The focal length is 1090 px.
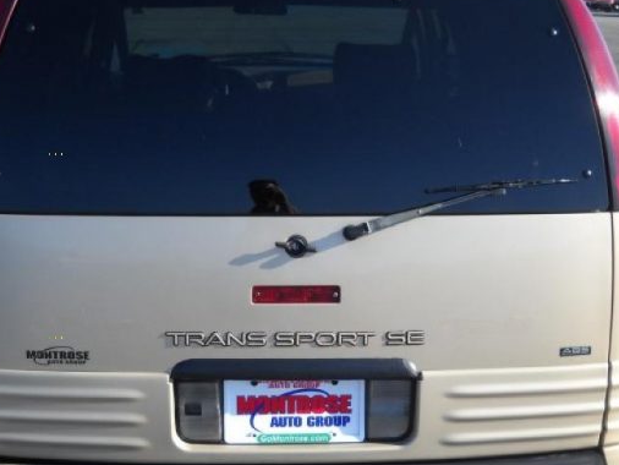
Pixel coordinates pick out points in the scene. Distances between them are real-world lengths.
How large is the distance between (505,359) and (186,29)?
5.16 ft

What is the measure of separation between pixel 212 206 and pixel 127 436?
67 cm

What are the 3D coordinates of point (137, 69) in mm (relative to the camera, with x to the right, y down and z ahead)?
(-483, -458, 3070)

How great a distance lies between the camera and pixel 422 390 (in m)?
2.93

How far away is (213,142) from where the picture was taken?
9.53 feet

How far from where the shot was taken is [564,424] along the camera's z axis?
302 cm

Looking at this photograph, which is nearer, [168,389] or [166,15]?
[168,389]

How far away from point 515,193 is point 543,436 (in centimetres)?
69

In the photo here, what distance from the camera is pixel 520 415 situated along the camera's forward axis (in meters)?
2.98

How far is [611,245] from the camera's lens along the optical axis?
2974 mm

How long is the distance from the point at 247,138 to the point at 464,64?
0.65 meters

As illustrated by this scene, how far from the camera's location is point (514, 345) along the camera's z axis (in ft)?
9.67

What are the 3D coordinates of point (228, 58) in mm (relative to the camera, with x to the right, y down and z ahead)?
(-292, -625, 3928)

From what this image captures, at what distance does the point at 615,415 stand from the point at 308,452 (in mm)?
875

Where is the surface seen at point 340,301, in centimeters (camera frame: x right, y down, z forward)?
(8, 18, 288)

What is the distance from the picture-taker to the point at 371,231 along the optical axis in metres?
2.85

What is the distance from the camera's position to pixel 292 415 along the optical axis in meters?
2.94

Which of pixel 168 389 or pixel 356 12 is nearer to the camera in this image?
pixel 168 389

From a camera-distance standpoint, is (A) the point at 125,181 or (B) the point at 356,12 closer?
(A) the point at 125,181

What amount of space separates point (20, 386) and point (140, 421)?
0.34 metres

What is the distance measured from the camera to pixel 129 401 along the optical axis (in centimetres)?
291
